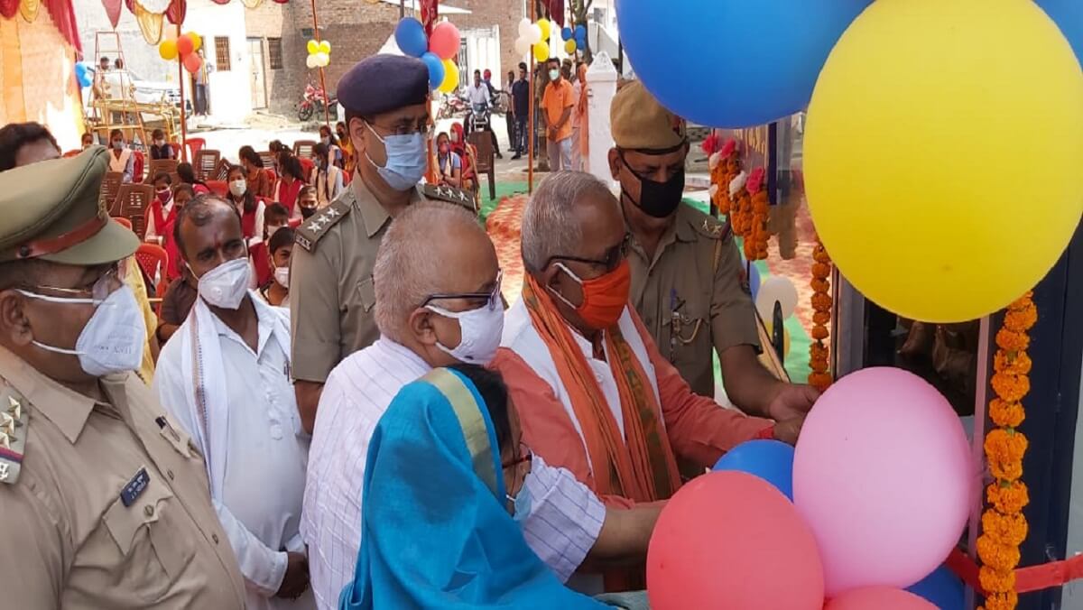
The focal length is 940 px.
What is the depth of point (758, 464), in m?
1.749
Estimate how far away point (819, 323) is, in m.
2.428
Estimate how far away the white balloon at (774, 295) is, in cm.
560.9
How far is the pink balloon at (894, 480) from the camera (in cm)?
147.9
